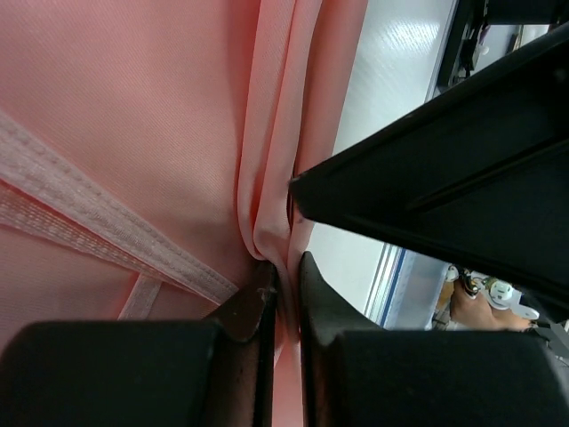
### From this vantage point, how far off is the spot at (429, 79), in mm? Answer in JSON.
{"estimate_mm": 288}

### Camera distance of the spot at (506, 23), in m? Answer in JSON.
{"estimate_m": 0.320}

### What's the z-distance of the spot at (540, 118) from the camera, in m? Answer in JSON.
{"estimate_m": 0.082}

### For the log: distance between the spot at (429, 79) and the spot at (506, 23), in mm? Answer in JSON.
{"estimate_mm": 112}

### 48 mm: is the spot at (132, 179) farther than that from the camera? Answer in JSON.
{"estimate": true}

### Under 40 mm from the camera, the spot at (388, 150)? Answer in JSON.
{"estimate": false}

